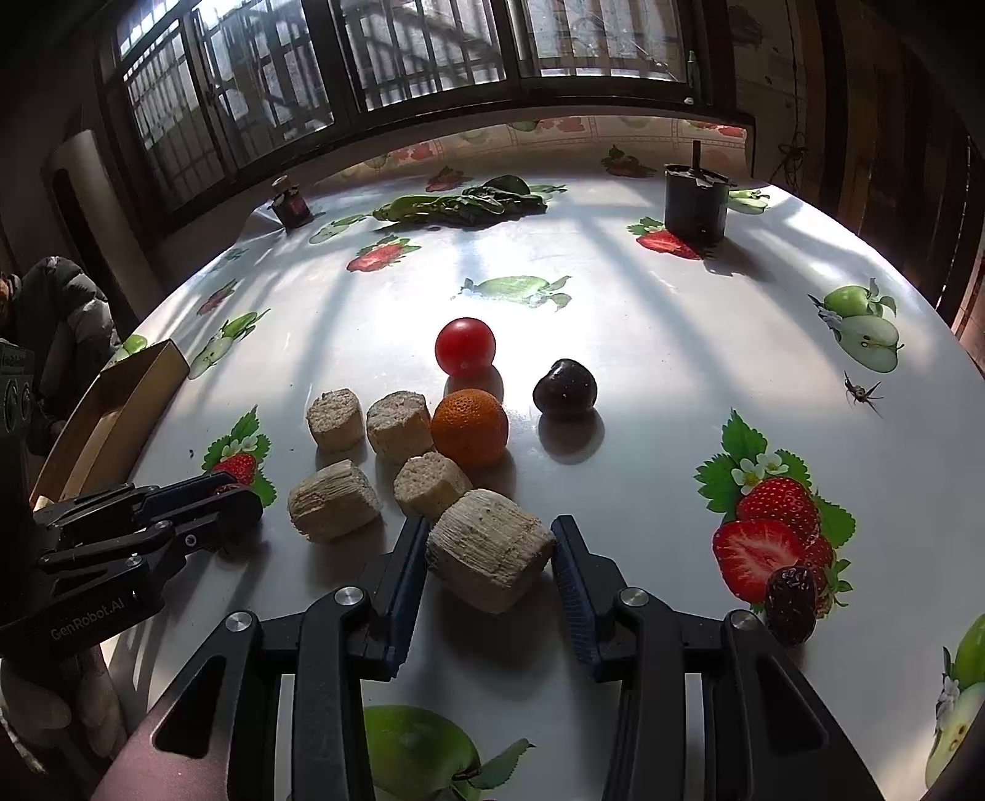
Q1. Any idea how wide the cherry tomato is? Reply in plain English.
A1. The cherry tomato: about 0.027 metres.

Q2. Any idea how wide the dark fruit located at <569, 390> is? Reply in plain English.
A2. The dark fruit located at <569, 390>: about 0.022 metres.

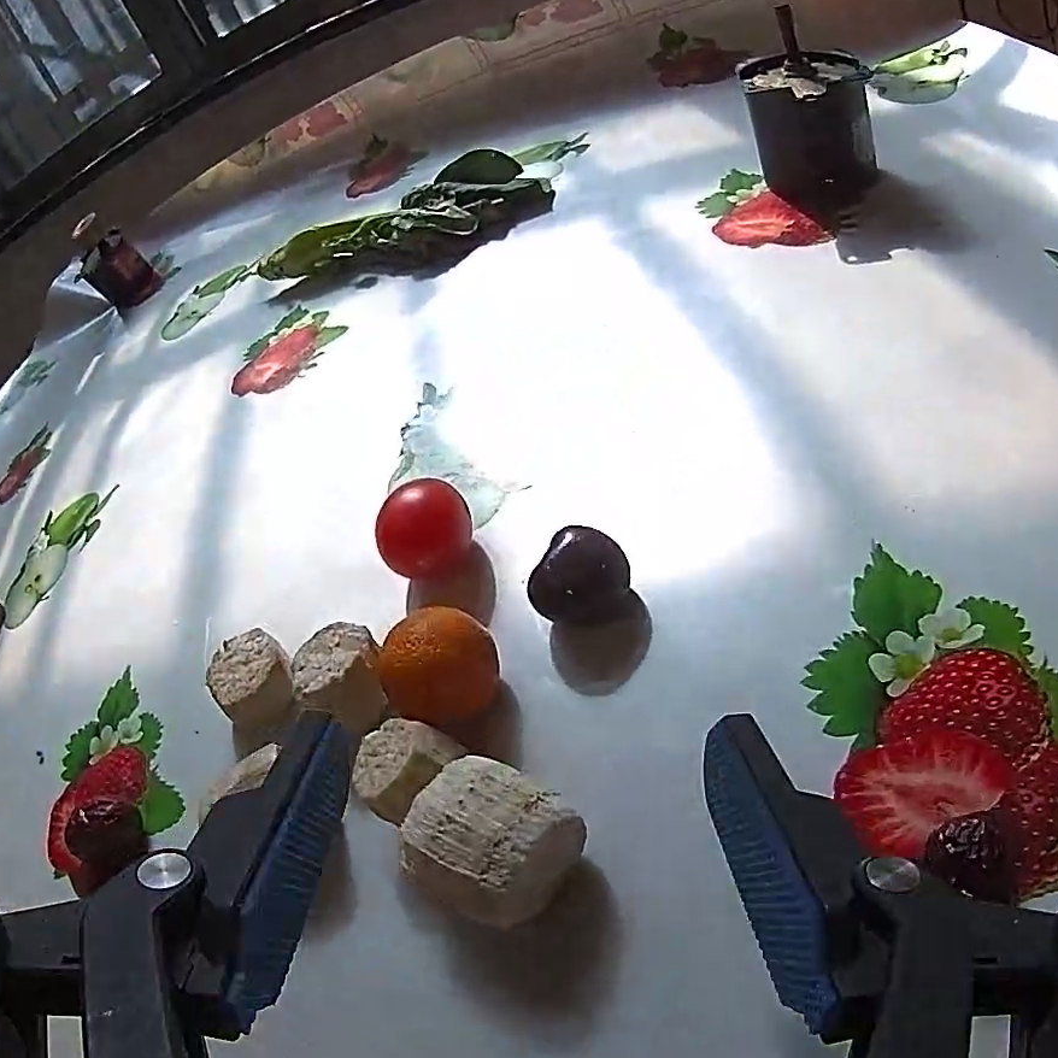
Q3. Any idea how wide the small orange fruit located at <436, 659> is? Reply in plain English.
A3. The small orange fruit located at <436, 659>: about 0.028 metres.

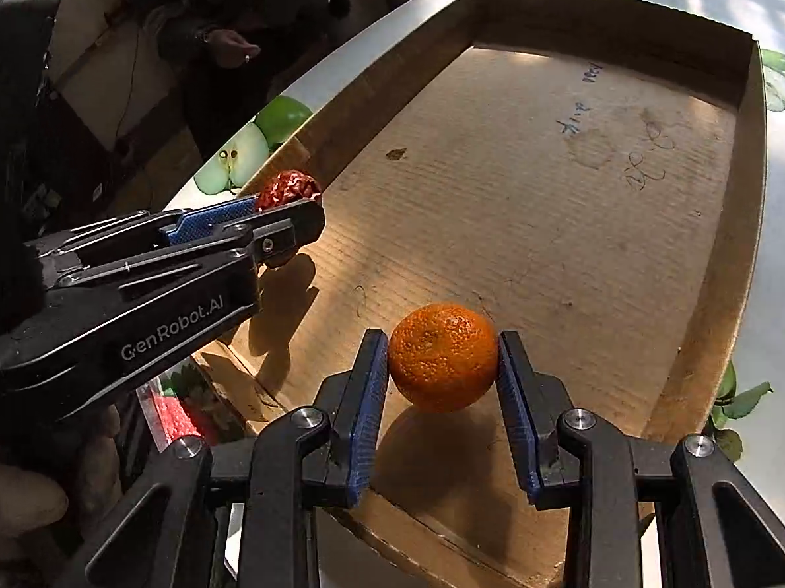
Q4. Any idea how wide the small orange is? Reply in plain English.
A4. The small orange: about 0.030 metres.

